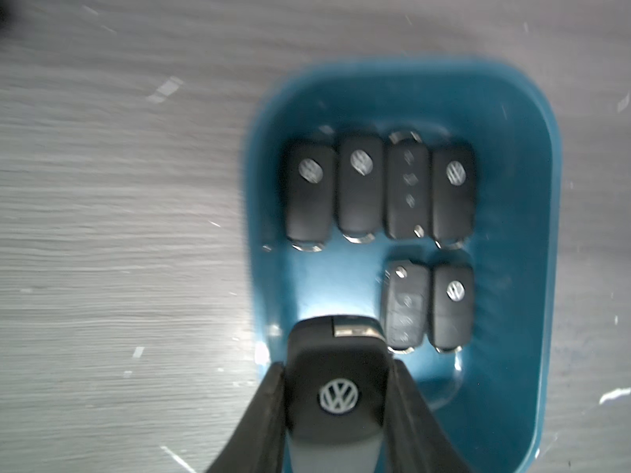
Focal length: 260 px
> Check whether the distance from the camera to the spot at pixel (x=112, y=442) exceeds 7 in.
Yep
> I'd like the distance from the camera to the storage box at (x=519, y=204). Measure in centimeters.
13.9 cm
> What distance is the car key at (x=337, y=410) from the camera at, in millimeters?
83 mm
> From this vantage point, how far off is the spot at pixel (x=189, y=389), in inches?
8.3 in
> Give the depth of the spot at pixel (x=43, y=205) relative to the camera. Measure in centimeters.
18.3 cm
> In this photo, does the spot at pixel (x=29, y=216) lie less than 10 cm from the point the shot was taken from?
Nope
